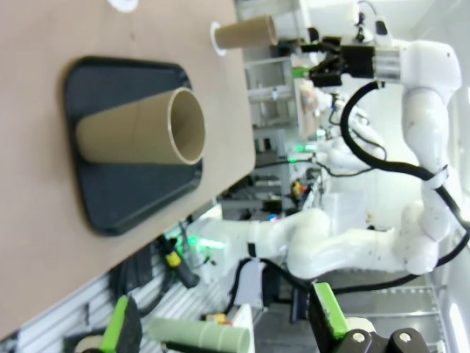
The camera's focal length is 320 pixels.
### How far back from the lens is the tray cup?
33.3 cm

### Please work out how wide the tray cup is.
7.4 cm

